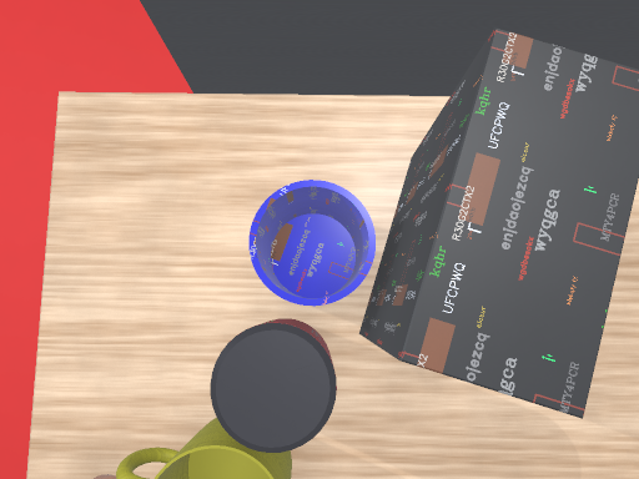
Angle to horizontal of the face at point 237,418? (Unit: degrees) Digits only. 0
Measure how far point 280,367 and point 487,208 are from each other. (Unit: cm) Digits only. 15.0
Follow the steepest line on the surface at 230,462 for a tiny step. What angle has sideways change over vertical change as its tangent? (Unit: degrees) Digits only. 90
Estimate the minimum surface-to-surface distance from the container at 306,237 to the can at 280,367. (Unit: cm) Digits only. 1.3
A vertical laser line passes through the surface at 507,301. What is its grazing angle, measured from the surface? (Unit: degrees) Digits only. 90
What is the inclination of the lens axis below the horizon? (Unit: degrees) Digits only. 82
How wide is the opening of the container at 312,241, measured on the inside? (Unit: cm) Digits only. 7.2
